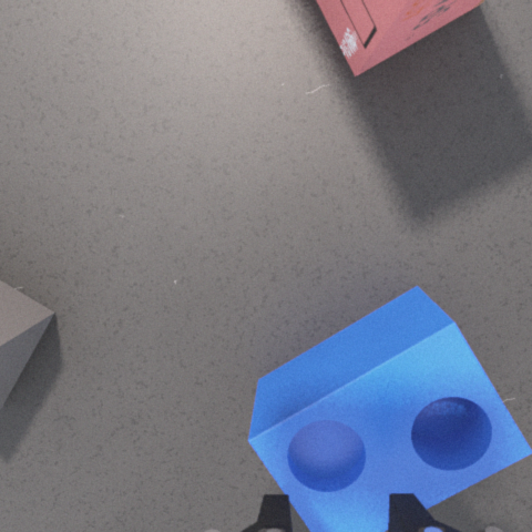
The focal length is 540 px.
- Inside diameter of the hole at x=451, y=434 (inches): 1.1 inches
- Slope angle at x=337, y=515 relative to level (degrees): 0 degrees
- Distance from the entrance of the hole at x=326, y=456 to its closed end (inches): 0.3 inches
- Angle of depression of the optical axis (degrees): 79 degrees
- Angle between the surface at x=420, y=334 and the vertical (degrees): 0 degrees
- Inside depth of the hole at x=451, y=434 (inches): 0.9 inches
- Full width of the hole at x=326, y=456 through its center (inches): 1.1 inches
